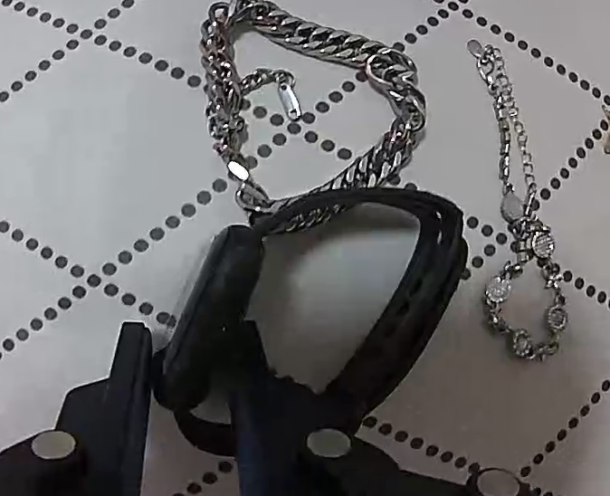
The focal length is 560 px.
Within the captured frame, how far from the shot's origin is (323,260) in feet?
0.46

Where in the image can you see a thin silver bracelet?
(516, 157)

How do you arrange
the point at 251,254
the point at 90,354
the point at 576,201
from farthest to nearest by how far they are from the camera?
1. the point at 576,201
2. the point at 90,354
3. the point at 251,254

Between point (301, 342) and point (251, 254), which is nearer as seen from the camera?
point (251, 254)

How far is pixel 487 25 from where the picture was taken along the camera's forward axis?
15.2cm

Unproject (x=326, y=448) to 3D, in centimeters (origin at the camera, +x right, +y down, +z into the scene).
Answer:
(0.4, 3.1, 8.4)

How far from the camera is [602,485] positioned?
14.4 centimetres

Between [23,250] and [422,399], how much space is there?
110 millimetres

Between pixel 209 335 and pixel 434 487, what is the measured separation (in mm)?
54

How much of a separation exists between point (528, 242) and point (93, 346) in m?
0.12

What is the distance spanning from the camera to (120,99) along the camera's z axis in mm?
137

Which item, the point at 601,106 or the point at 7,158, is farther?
the point at 601,106

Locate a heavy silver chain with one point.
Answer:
(308, 40)

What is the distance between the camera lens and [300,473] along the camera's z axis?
8.2cm

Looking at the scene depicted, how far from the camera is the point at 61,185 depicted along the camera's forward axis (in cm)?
13.3

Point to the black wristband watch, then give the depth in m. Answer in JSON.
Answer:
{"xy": [415, 292], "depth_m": 0.126}

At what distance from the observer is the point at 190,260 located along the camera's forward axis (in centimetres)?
13.5

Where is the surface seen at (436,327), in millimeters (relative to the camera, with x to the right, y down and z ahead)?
(35, 21, 141)

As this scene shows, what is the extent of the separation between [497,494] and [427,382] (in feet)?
0.21

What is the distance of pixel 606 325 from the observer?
0.486ft
